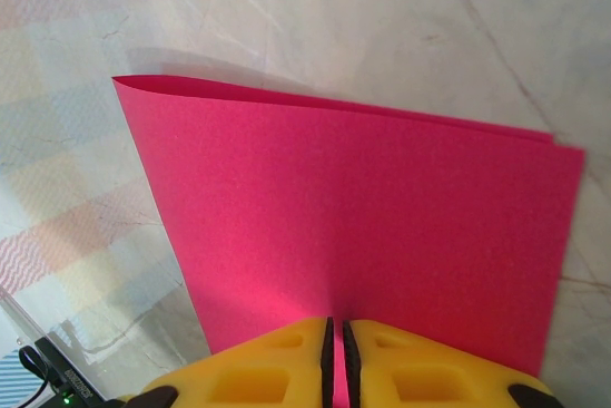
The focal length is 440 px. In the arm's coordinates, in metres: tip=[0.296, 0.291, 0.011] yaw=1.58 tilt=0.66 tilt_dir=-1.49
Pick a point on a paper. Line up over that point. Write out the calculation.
Paper: at (306, 206)
Spot straight below the gripper: (342, 338)
Error right in the image ≈ -0.007 m
Error up in the image ≈ 0.032 m
Image right, in the arm's axes = (cos(yaw), sin(yaw)) = (cos(1.58), sin(1.58)) = (-0.009, 1.000)
Image up, in the arm's axes = (-sin(yaw), cos(yaw)) = (-1.000, -0.009)
Move = error right × image right + error up × image up = -0.007 × (-0.009, 1.000) + 0.032 × (-1.000, -0.009) = (-0.032, -0.007) m
Target = tip + move = (0.296, 0.291) + (-0.032, -0.007) = (0.264, 0.284) m
Length of the move = √((-0.032)² + (-0.007)²) = 0.033 m
Already lined up (within 0.02 m)? 0.033 ≥ 0.02, so no
